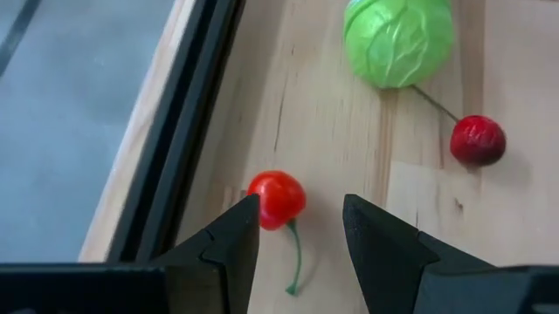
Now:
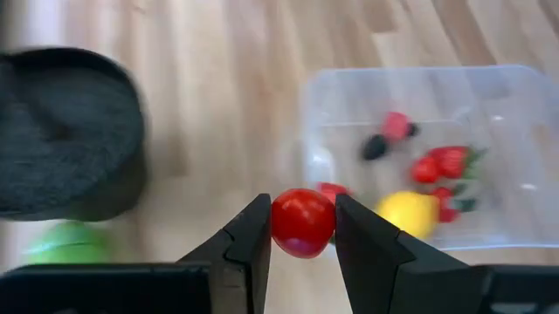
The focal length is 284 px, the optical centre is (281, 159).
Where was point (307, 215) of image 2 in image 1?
moved
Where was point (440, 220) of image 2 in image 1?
out of view
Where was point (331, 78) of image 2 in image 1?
out of view
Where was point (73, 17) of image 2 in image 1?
out of view
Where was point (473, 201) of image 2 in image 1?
out of view
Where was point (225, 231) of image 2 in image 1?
on the gripper
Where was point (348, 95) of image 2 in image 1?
out of view
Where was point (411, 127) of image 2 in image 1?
out of view
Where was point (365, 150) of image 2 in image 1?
out of view
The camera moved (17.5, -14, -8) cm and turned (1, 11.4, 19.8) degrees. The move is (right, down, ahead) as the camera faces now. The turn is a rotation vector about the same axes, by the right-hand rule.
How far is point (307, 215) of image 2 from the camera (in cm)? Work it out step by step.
Same point in image 1: it moved, so can't triangulate
Depth ≈ 9.7 cm
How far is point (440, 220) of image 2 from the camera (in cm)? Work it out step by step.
Same point in image 1: out of view, so can't triangulate
Depth ≈ 23.8 cm
